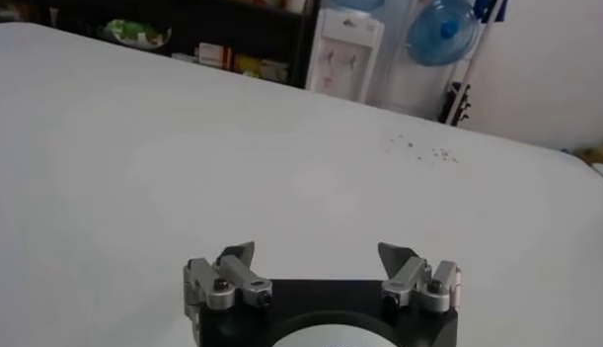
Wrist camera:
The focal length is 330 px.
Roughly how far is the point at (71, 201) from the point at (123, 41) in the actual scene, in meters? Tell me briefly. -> Best guess: 1.799 m.
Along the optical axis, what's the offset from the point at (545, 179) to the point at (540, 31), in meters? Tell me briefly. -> Close to 1.085 m.
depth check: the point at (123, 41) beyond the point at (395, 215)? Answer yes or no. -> Yes
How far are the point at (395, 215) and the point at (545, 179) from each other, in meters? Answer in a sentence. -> My estimate is 0.319 m.
